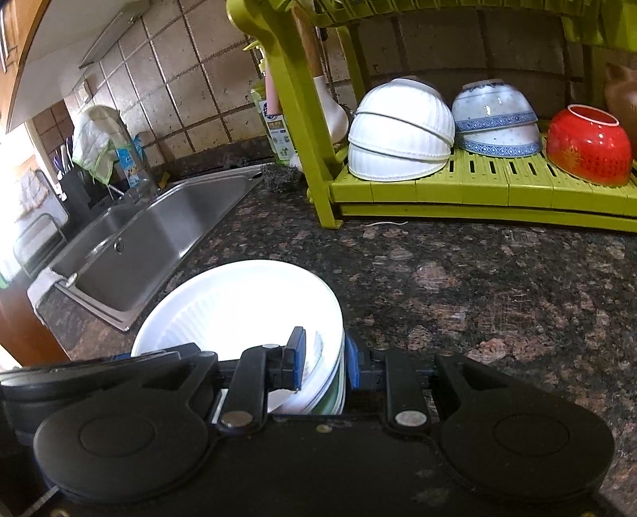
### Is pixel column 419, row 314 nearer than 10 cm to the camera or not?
No.

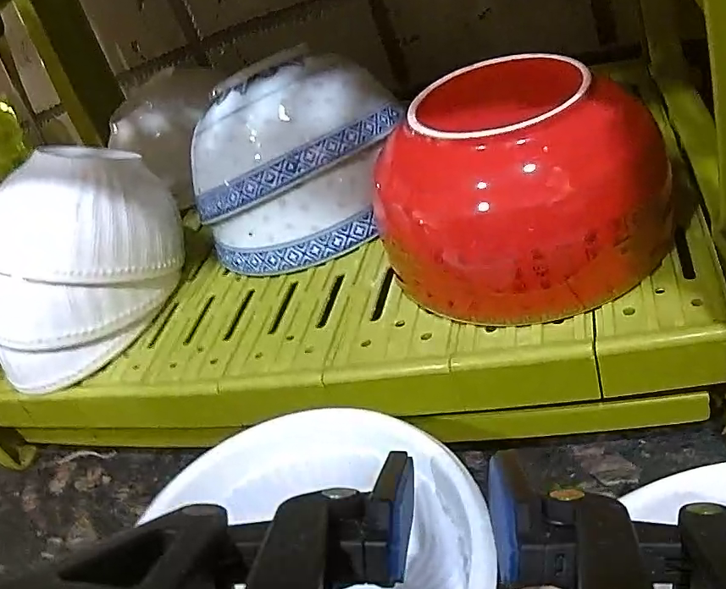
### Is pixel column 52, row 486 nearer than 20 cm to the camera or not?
No.

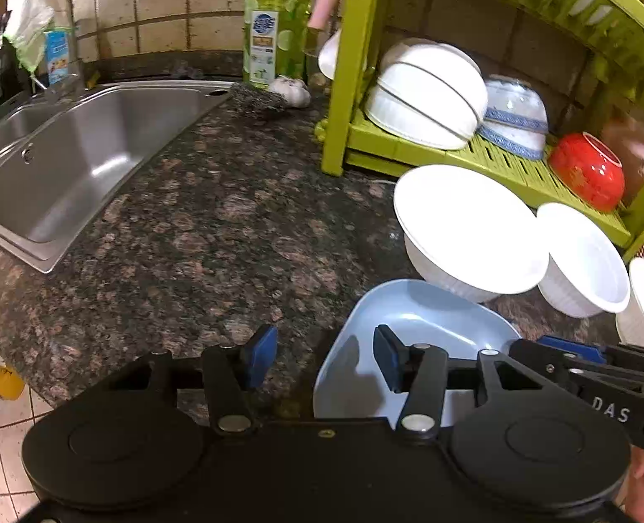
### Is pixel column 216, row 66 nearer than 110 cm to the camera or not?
Yes.

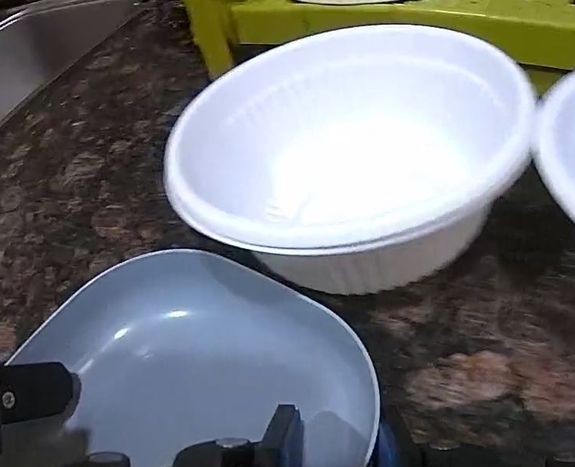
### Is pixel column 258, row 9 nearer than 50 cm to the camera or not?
Yes.

